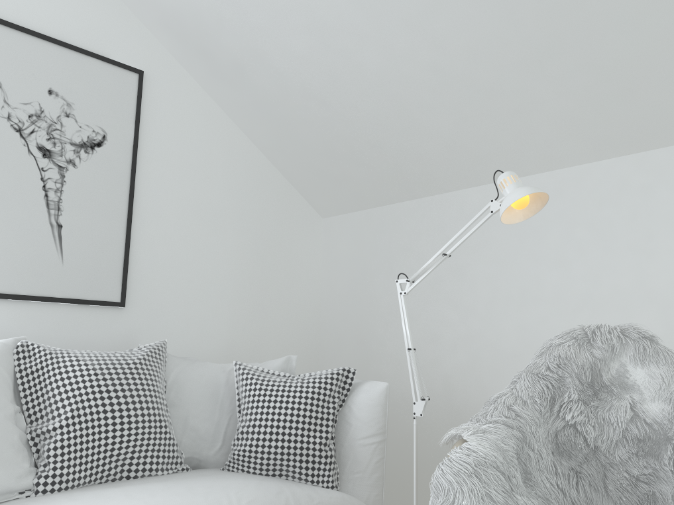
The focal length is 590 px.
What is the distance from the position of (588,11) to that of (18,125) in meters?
2.08

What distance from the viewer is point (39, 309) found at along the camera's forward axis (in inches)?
89.1

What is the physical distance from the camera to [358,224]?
3182 millimetres

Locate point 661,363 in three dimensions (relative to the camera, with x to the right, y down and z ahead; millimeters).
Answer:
(870, 299, 1579)

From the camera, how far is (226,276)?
2.88m

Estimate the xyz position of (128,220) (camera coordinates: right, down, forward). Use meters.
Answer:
(-0.90, -0.14, 2.54)

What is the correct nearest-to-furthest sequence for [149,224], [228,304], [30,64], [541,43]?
[541,43] < [30,64] < [149,224] < [228,304]

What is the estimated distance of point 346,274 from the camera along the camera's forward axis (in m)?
3.20

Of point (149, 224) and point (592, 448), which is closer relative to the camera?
point (592, 448)

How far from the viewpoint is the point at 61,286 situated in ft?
7.61

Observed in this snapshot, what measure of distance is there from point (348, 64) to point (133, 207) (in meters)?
1.12

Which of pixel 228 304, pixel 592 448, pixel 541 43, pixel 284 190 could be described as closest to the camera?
pixel 592 448

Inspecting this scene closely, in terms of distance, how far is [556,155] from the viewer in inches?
92.5

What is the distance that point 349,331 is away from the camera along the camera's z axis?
10.2 ft

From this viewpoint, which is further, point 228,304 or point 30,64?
point 228,304

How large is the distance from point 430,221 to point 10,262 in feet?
5.90

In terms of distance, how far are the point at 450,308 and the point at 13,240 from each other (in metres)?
1.83

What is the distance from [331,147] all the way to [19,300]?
4.94ft

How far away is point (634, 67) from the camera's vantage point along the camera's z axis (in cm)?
193

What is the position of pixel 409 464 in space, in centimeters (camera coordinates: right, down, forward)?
(34, 99, 274)

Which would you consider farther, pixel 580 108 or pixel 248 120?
pixel 248 120

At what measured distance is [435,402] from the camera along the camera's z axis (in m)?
2.68

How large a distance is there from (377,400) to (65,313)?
128cm
